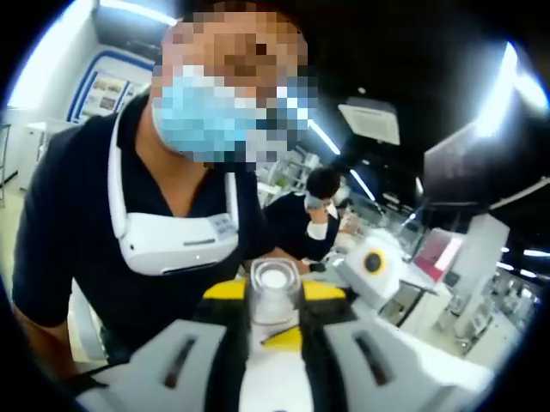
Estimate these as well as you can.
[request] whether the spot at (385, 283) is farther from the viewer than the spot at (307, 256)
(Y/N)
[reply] N
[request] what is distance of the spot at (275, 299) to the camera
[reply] 4.1 inches
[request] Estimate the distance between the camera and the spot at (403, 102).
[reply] 64.6 inches
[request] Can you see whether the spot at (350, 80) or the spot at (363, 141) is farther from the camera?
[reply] the spot at (363, 141)
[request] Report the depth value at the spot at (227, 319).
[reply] 2.6 inches
